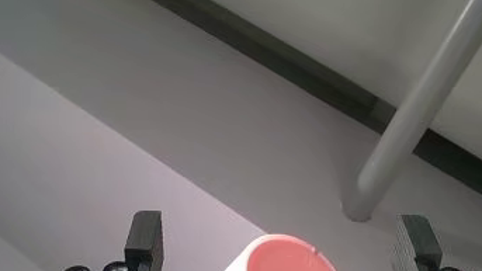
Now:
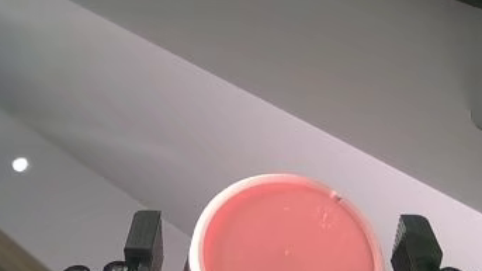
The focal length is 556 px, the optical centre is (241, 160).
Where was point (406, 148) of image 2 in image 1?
[291, 226]
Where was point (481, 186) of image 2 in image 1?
[348, 264]
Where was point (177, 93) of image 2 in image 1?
[87, 152]
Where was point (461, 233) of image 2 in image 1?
out of view
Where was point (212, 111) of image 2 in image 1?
[120, 173]
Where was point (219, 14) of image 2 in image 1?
[137, 87]
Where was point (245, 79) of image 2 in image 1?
[157, 149]
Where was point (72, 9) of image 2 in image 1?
out of view
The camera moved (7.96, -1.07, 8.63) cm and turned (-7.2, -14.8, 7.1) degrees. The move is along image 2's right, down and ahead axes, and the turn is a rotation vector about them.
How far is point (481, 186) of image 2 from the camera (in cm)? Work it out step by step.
Same point in image 1: (348, 264)
Lens distortion: small
With the camera's turn undone = (348, 264) rotated by (7.2, 14.8, -7.1) degrees = (514, 175)
Disparity in x = 514 − 481 = 33 px
Pixels from centre = 514 − 241 = 273 px
Depth = (focal length × move right − pixels from centre × move ahead) / disparity = (556 × 7.96 − 273 × 8.63) / 33 = (4425.76 − 2355.99) / 33 = 2069.77 / 33 = 62.7 cm
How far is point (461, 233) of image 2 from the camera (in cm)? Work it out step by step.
Same point in image 1: out of view, so can't triangulate
Depth ≈ 65.5 cm
